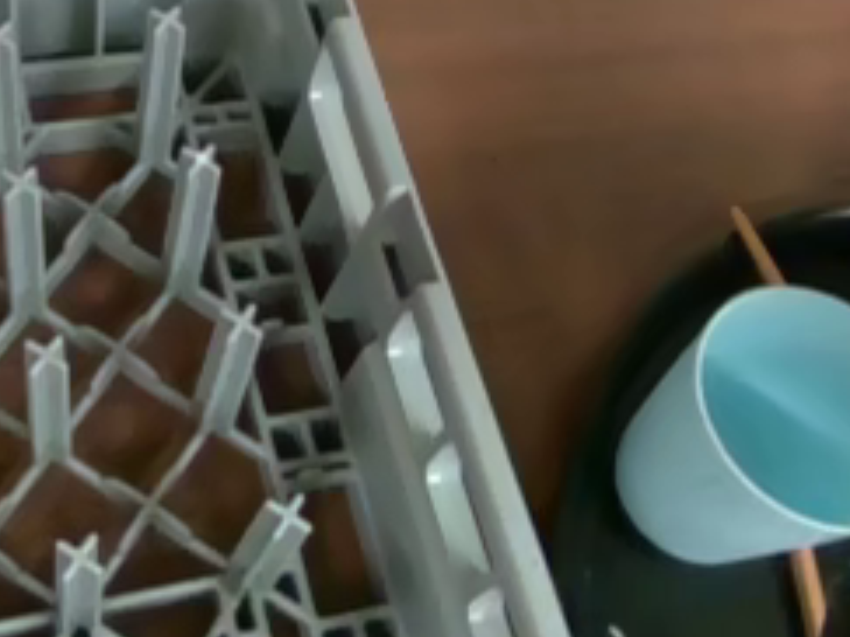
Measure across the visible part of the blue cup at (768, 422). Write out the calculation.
Actual span ≈ 7.6 cm
Edges: (740, 294), (796, 550)
Span in pixels = √((796 − 740)² + (550 − 294)²) = 262 px
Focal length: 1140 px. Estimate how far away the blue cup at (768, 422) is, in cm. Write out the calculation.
Depth = focal length × actual span ÷ span in pixels = 1140 × 7.6 ÷ 262 = 33.1 cm
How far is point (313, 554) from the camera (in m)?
0.370
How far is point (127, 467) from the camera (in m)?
0.374
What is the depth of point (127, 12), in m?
0.429
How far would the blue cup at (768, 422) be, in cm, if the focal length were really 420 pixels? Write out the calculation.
Depth = focal length × actual span ÷ span in pixels = 420 × 7.6 ÷ 262 = 12.2 cm
